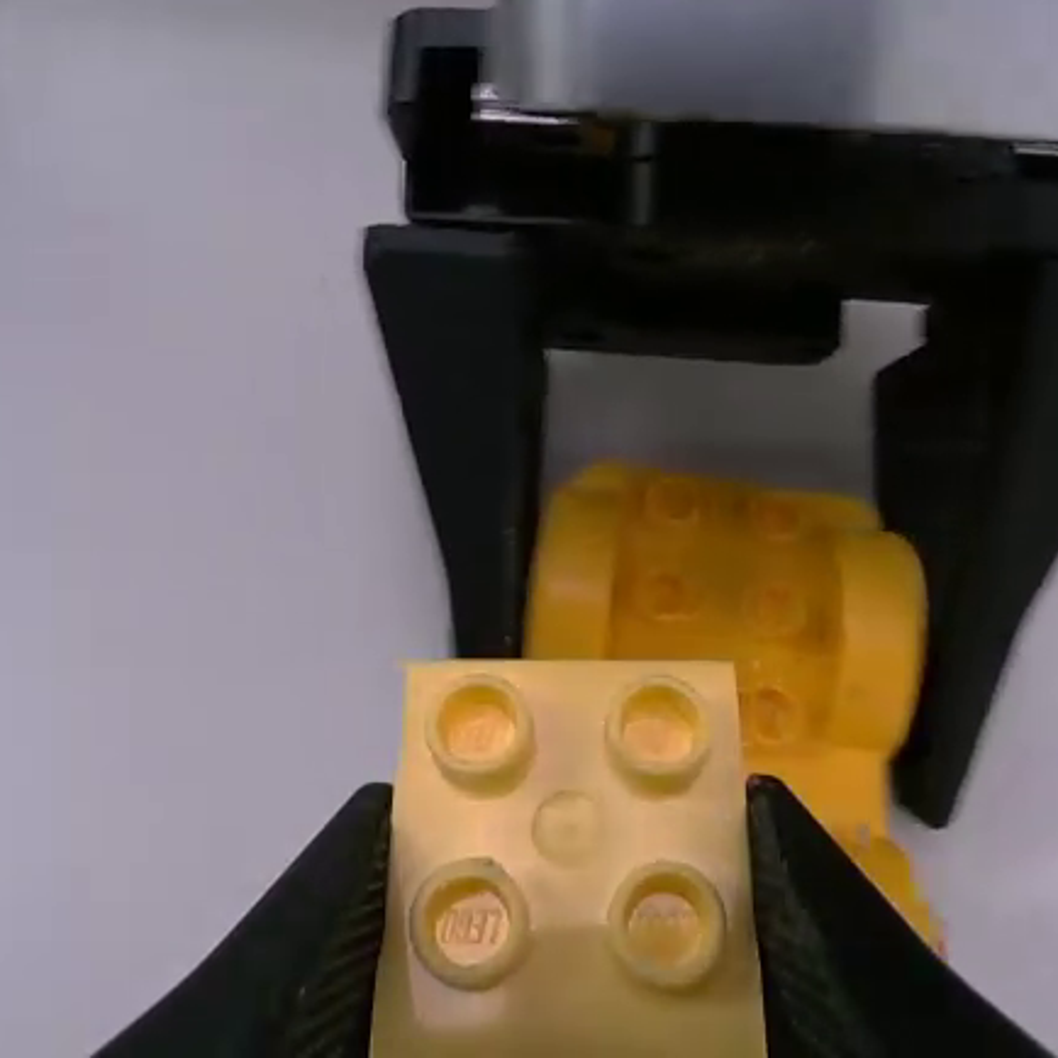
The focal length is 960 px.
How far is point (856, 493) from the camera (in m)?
0.18
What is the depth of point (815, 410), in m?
0.19
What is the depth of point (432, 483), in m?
0.12
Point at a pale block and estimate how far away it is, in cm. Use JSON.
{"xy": [566, 912], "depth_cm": 8.1}
